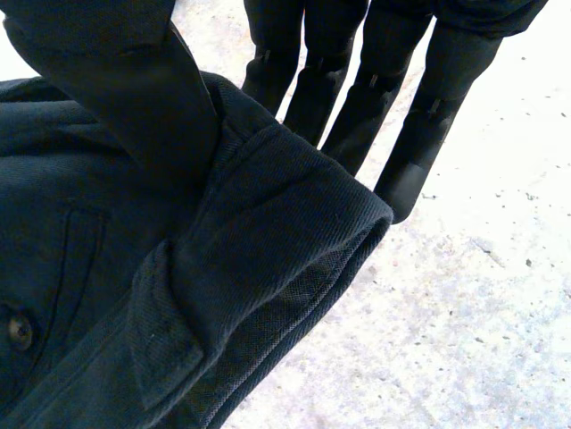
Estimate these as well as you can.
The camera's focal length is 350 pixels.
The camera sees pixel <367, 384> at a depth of 58.8 centimetres.
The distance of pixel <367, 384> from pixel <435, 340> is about 13.7 centimetres.
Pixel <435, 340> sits 58.2 centimetres from the camera.
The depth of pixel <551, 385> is 53.7 centimetres.
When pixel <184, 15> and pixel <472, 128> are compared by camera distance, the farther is pixel <184, 15>.
